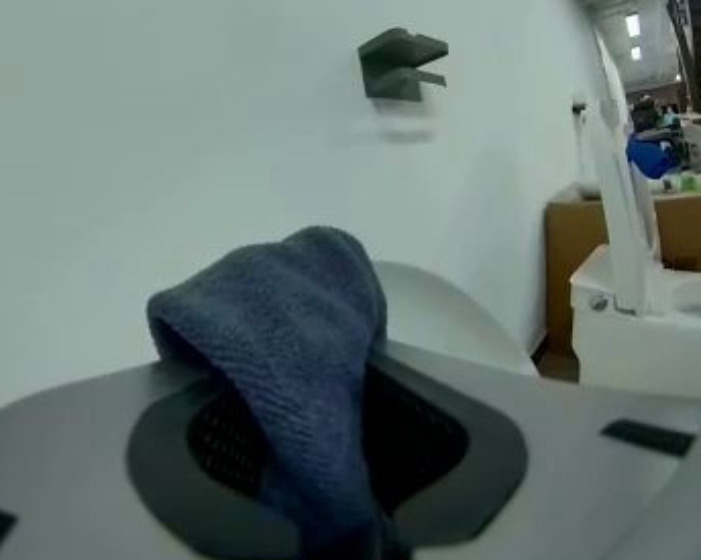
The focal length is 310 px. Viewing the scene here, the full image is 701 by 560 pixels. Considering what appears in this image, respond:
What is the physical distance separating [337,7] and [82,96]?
1.486 ft

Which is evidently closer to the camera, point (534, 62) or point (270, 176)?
point (270, 176)

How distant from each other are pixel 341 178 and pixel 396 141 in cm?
16.0

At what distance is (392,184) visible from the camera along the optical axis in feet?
1.82

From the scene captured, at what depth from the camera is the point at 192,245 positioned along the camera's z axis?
0.35m

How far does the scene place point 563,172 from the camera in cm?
127.6

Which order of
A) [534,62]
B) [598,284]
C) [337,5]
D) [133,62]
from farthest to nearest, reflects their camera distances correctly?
[534,62]
[598,284]
[337,5]
[133,62]

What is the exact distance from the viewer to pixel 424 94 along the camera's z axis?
58.3 centimetres

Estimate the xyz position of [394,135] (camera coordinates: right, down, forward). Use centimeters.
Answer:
(9.0, -27.3, 54.0)

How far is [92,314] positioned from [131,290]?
2.14 inches

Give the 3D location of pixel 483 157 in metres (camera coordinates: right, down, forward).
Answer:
(0.374, -0.316, 0.764)

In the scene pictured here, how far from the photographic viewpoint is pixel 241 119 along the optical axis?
35.4cm

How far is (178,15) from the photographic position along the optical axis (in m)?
0.26

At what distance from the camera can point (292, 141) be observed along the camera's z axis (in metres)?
0.41

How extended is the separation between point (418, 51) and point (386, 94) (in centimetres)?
10.4

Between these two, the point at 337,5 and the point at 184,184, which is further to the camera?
the point at 337,5

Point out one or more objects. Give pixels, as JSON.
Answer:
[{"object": "dark bracket", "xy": [404, 62]}]

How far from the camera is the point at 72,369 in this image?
0.29 m
